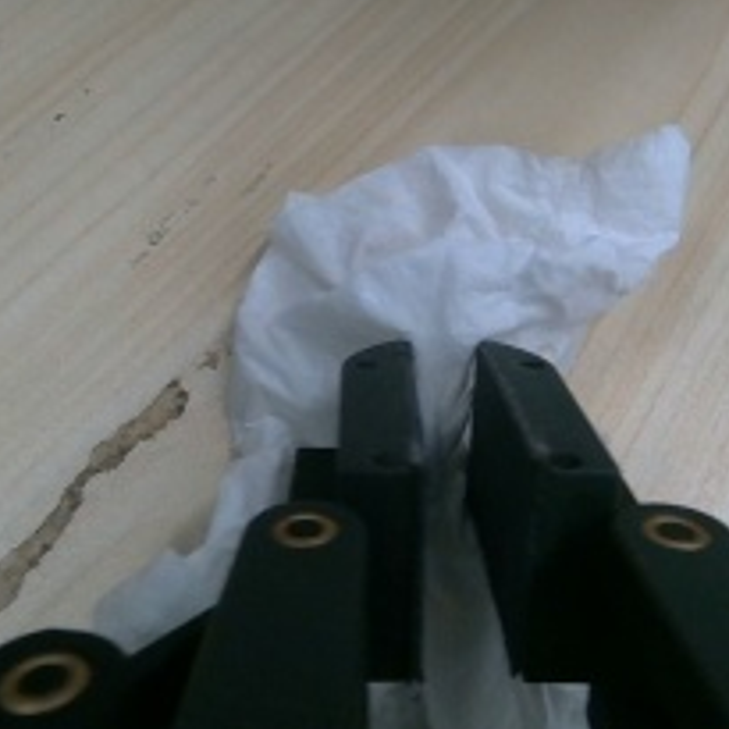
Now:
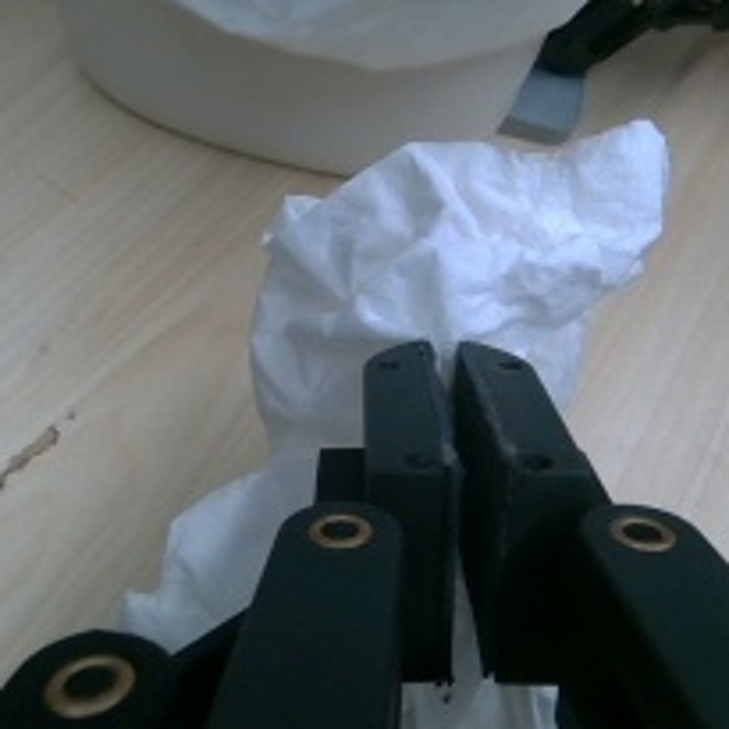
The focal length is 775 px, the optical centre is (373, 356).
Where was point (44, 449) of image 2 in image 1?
[158, 427]
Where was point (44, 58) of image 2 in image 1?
out of view
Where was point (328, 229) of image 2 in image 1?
moved
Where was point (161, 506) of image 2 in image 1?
hidden
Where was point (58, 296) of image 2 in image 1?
[182, 146]
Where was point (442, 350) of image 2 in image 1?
moved
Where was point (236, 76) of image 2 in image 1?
out of view
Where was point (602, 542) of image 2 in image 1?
on the gripper
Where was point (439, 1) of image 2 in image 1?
out of view
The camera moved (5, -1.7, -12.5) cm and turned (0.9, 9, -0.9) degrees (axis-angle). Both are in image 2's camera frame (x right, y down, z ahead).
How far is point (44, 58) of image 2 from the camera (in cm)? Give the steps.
Match in image 1: out of view, so can't triangulate
Depth ≈ 30.2 cm
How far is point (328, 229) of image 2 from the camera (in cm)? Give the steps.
Match in image 1: it moved, so can't triangulate
Depth ≈ 14.0 cm
